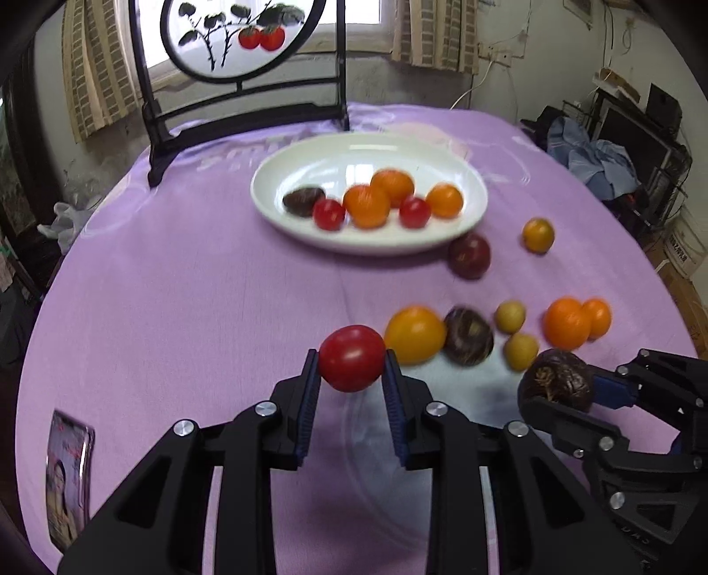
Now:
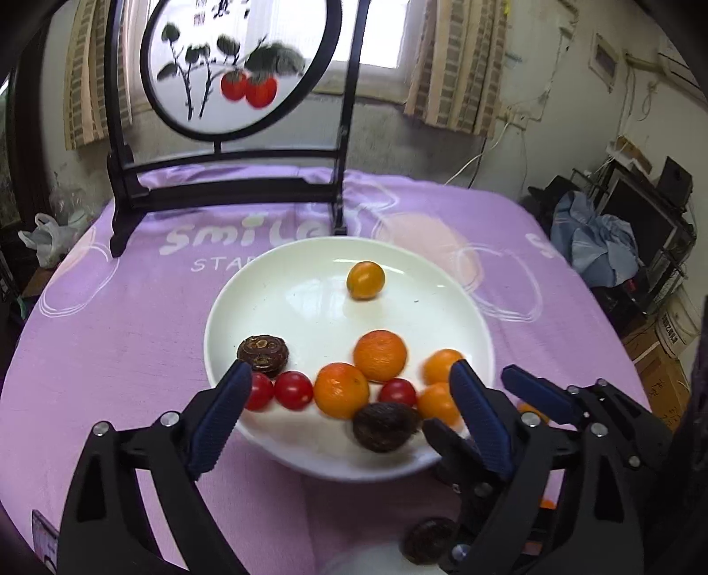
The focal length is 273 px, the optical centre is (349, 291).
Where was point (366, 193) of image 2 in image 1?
[366, 115]
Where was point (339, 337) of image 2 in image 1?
hidden
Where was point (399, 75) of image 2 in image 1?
[383, 29]
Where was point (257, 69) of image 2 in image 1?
[267, 23]
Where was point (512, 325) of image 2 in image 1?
[503, 184]
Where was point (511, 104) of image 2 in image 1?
[492, 44]
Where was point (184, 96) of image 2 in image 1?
[206, 53]
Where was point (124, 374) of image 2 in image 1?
[174, 243]
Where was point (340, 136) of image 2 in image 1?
[338, 65]
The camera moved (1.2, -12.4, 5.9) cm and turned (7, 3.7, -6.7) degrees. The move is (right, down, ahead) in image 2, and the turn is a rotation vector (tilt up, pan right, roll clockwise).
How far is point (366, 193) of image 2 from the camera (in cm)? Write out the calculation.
Same point in image 1: (366, 115)
Lens distortion: too large to triangulate
Depth by eye ≈ 45.2 cm
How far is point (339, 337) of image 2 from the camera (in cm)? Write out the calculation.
Same point in image 1: hidden, so can't triangulate
Depth by eye ≈ 25.2 cm
